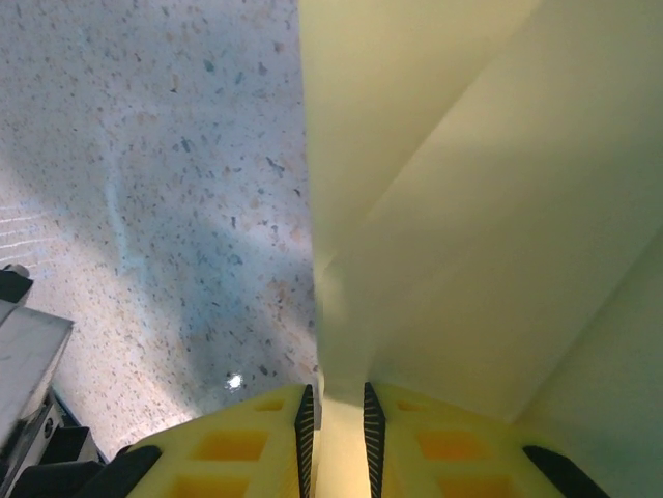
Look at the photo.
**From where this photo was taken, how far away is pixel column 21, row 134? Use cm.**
23.0 centimetres

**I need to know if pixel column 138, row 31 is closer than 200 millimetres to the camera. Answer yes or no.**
yes

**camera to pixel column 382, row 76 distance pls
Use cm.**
7.2 centimetres

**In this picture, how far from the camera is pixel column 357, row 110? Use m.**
0.078 metres

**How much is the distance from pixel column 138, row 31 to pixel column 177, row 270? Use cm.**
7.9 centimetres

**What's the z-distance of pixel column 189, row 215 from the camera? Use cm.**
13.4 centimetres

